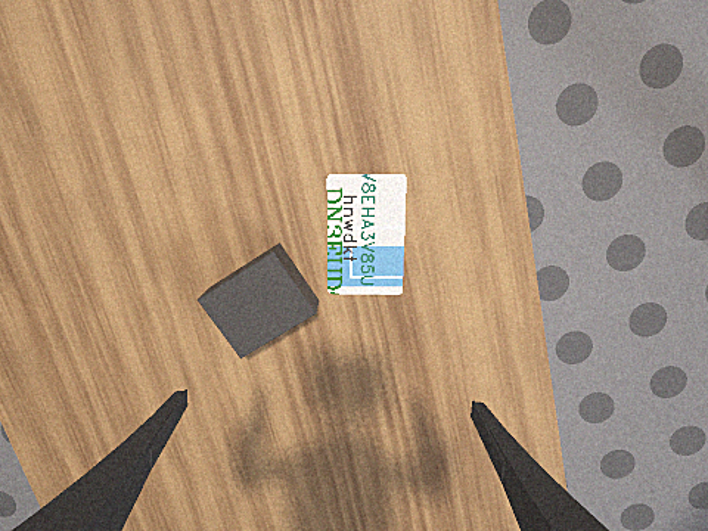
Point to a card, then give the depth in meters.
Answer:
(366,233), 0.338 meters

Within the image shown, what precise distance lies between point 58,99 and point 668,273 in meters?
0.436

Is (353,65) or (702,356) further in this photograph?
(702,356)

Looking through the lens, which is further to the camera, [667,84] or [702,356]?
[702,356]

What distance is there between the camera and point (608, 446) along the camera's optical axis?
381mm

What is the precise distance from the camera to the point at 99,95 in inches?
12.45

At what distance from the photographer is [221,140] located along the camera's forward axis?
323 mm

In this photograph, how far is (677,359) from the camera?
36.1cm

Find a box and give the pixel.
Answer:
(260,301)

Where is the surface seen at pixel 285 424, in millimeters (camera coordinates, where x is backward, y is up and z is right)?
(-379, -125, -55)

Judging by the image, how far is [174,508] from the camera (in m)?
0.401

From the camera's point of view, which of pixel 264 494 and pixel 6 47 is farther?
pixel 264 494

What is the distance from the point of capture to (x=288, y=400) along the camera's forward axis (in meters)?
0.373

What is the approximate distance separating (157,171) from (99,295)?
0.105m

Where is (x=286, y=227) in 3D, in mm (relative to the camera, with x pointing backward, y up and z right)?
(-338, 26, -48)

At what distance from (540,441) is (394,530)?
14.1 cm

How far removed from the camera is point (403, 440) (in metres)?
0.381

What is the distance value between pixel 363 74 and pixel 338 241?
11.1cm

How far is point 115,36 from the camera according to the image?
1.006ft
